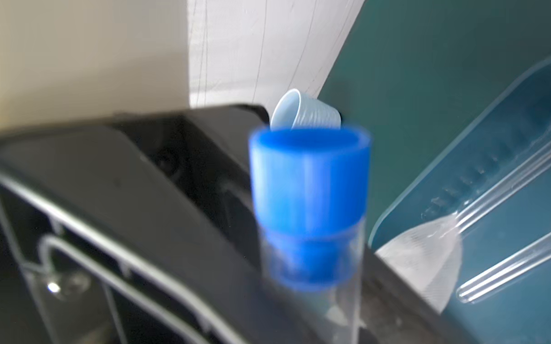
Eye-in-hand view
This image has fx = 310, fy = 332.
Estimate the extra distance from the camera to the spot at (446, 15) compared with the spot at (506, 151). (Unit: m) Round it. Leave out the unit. 0.14
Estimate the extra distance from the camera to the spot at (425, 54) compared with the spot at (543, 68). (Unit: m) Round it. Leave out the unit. 0.20
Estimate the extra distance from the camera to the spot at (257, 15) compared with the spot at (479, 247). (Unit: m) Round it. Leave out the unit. 0.31
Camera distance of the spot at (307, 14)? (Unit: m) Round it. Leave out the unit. 0.58
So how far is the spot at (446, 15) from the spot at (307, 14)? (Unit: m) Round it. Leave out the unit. 0.26
